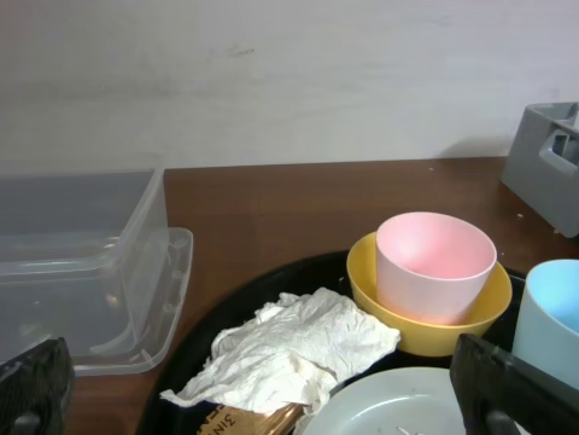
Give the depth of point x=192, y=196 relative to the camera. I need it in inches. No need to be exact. It's about 21 inches away.
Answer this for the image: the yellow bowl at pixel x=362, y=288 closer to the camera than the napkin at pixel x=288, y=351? No.
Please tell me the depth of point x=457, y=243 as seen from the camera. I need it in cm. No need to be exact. Close to 28 centimetres.
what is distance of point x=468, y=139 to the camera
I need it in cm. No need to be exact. The depth is 62 centimetres.
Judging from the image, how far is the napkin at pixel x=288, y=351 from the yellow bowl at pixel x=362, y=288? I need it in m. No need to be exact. Around 0.08 metres.
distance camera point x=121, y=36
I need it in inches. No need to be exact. I'd estimate 20 inches.
